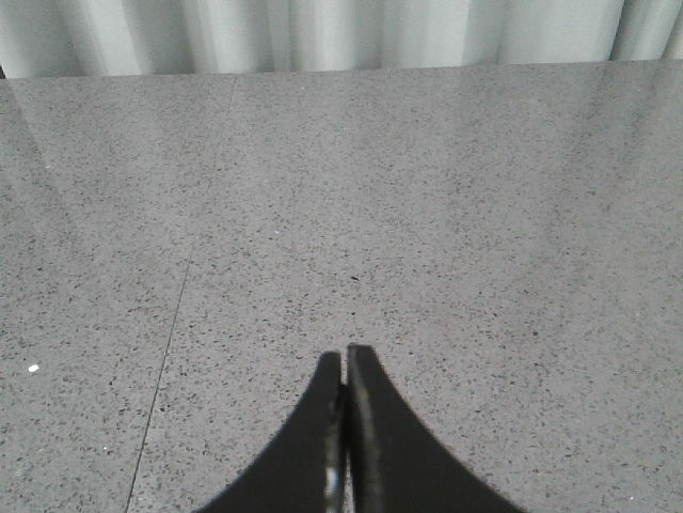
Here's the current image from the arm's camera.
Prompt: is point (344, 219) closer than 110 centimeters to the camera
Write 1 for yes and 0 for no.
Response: 1

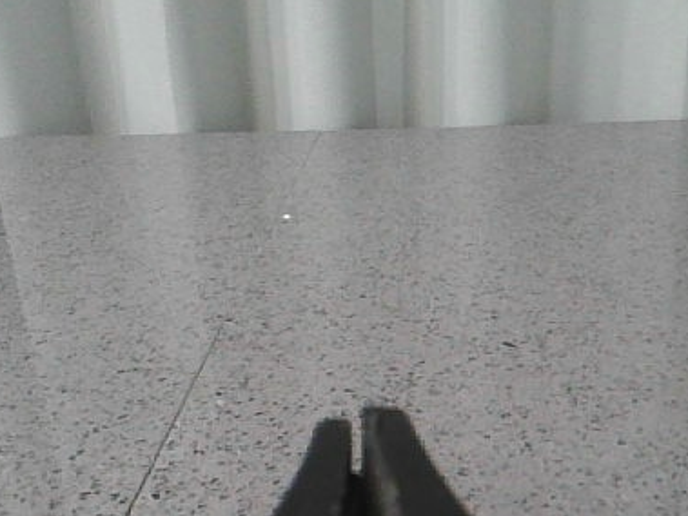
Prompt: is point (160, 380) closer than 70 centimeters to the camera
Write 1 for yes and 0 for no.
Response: 1

